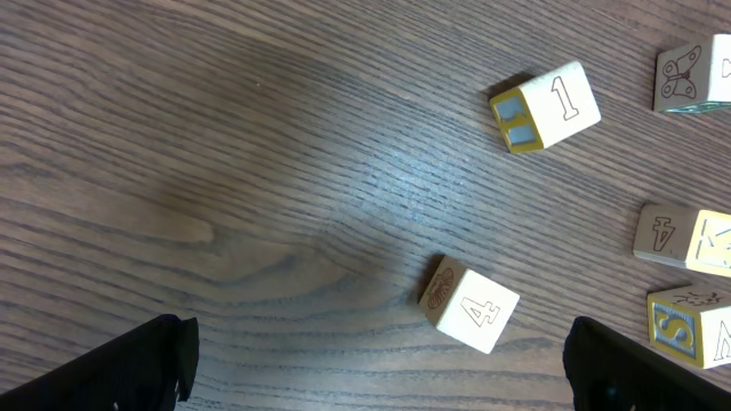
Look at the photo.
Along the direction of approach, how far does the pale block at (468,304) lie ahead of the tips? I need it in mm. 57 millimetres
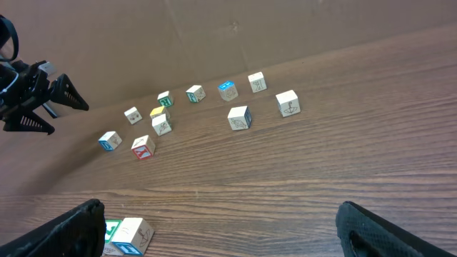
Along the direction of approach, how far does the pale block at (132,238) lie ahead of the tips? I need it in mm. 110 millimetres
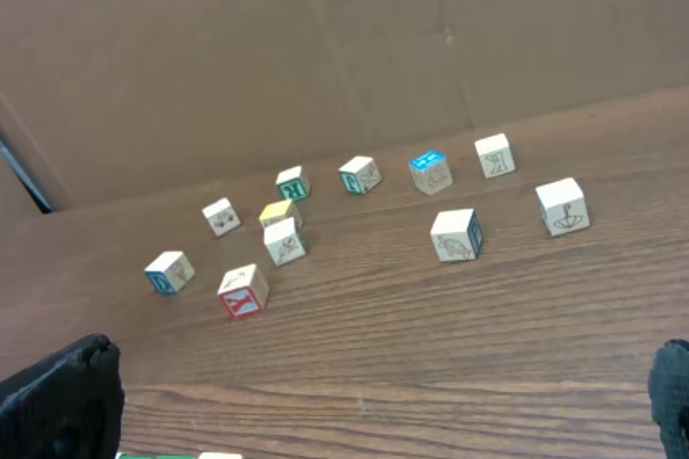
Along the direction of approach, how far does the pale block at (560,196) lie ahead of the tips? I need it in mm. 281 millimetres
